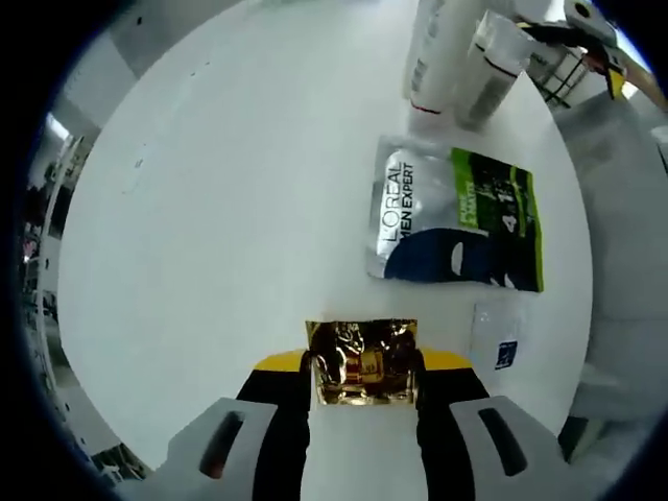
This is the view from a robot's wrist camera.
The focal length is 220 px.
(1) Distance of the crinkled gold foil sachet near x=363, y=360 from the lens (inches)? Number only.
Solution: 4.8
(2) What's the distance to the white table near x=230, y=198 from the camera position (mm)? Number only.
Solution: 156
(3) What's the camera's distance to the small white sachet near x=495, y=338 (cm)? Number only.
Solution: 13.7
